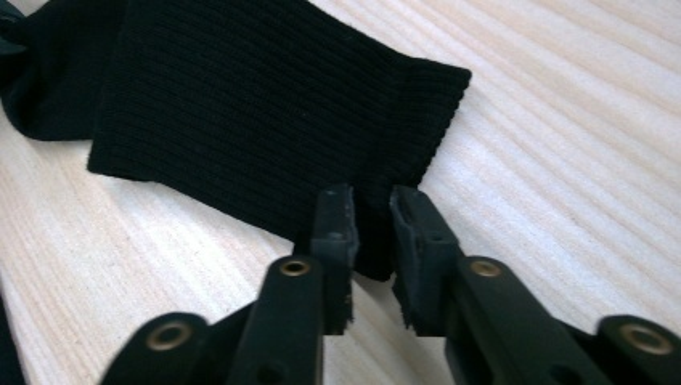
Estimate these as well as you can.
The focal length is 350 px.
Input: Estimate depth: point (x=142, y=76). Reply in plain English.
Output: 3.8 in, roughly.
Input: Find the difference in distance from the camera, point (x=85, y=188) versus the sock near (x=241, y=103). Reply in plain English. If something is missing from the image, reply absent.
Output: It's 1.2 in farther away.
Input: Range to point (x=370, y=108)? Reply in plain English.
Output: That's 4.2 in.
